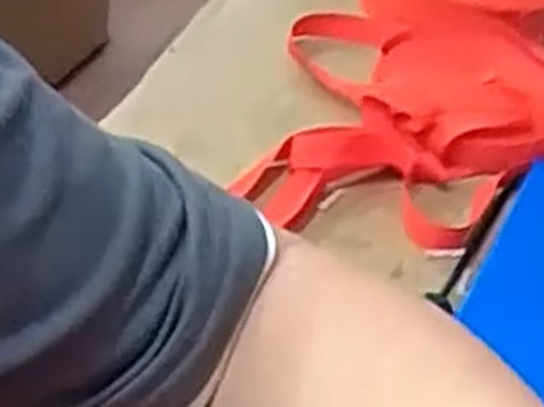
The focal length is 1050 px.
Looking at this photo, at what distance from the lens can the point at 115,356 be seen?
28.9cm

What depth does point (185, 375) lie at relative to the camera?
298 mm

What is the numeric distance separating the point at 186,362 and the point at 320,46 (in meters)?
0.616

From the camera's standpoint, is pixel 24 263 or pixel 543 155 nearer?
pixel 24 263

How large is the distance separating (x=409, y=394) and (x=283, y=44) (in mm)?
675

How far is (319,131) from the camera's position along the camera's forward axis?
752 mm

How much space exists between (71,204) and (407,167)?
47.2 cm

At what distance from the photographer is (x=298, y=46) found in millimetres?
893

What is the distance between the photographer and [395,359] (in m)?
0.276

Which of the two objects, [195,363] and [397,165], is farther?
[397,165]

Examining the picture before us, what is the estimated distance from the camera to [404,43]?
2.865ft

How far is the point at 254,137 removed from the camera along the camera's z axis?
0.825m

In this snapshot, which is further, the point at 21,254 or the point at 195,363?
the point at 195,363

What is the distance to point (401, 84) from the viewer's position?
31.01 inches

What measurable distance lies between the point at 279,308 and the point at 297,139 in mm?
437

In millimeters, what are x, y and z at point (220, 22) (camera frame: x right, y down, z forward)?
(-50, -175, 1006)

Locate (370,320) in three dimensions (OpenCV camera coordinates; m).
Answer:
(0.027, 0.032, 0.292)

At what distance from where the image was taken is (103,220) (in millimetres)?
286

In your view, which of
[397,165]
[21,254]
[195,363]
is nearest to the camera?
[21,254]

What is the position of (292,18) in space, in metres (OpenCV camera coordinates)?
(0.018, -0.161, 0.910)

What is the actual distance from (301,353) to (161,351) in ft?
0.129

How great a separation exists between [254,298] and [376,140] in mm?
428

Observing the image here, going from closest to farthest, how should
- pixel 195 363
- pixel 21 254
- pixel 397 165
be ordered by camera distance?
pixel 21 254 < pixel 195 363 < pixel 397 165
